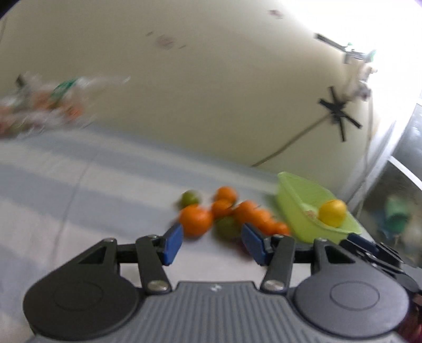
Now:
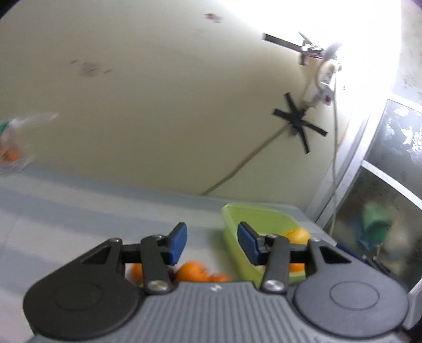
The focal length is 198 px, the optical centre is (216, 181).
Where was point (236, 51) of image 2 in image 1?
[293, 45]
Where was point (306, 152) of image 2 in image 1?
[343, 140]
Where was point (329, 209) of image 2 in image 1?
[358, 195]
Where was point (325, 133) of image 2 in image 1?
[359, 126]
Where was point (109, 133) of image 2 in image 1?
[179, 100]
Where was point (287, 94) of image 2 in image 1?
[331, 87]
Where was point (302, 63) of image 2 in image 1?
[345, 62]
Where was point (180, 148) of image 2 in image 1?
[240, 122]
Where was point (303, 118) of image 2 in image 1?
[343, 110]
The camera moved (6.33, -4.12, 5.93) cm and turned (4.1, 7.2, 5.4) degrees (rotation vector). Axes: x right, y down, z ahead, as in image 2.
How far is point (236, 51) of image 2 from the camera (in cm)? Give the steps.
Match in image 1: (293, 45)
Lens distortion: too large to triangulate
Depth by eye ~ 33.9 cm
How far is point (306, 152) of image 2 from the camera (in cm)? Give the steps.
Match in image 1: (343, 140)
Lens distortion: too large to triangulate
Depth by eye ~ 54.0 cm
